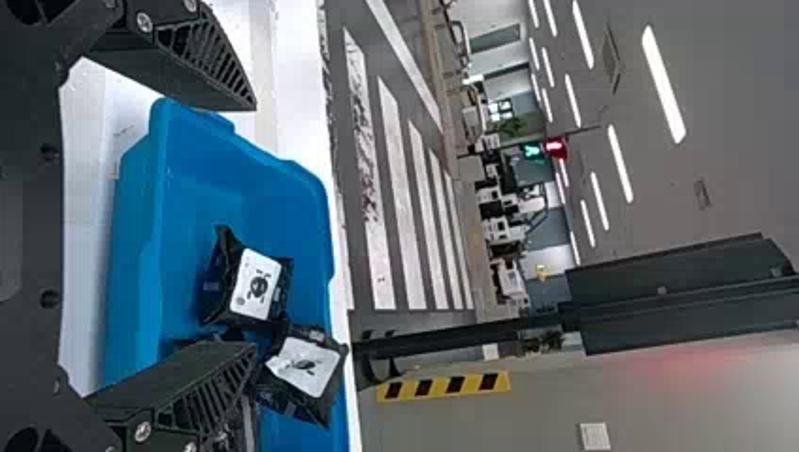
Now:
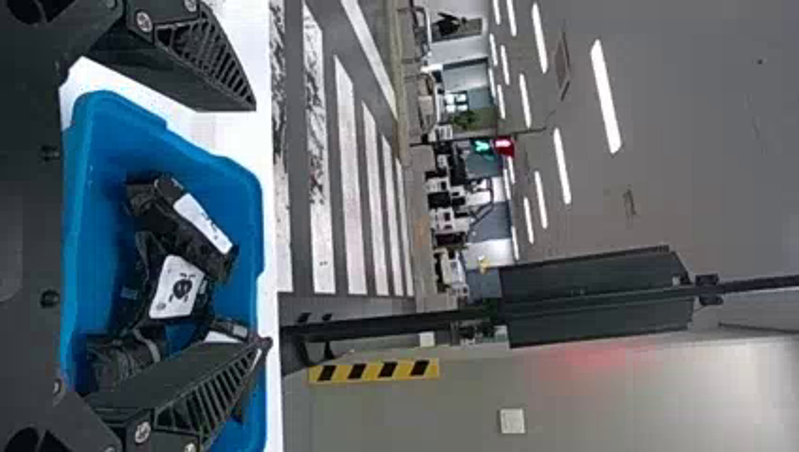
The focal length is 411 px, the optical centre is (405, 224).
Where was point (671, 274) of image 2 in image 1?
[770, 264]
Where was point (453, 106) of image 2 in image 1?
[497, 114]
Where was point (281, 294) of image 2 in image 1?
[347, 310]
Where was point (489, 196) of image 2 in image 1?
[542, 202]
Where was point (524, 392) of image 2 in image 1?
[602, 406]
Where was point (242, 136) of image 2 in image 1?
[302, 145]
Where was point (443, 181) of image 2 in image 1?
[494, 191]
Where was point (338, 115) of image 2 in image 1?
[385, 134]
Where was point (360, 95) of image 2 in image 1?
[405, 112]
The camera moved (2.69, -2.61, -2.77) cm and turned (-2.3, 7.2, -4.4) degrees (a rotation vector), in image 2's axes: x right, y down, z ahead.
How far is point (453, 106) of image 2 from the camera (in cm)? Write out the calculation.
Match in image 1: (497, 114)
Lens distortion: small
Corrected for the turn = (497, 114) rotated by (2.3, -7.2, 4.4) degrees = (453, 104)
Disparity in y = 104 − 106 = -2 px, too small to triangulate
Depth ≈ 804.5 cm
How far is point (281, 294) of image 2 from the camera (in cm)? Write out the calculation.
Match in image 1: (347, 310)
Lens distortion: small
Corrected for the turn = (347, 310) rotated by (2.3, -7.2, 4.4) degrees = (288, 288)
Disparity in x = 288 − 281 = 7 px, too small to triangulate
Depth ≈ 228.6 cm
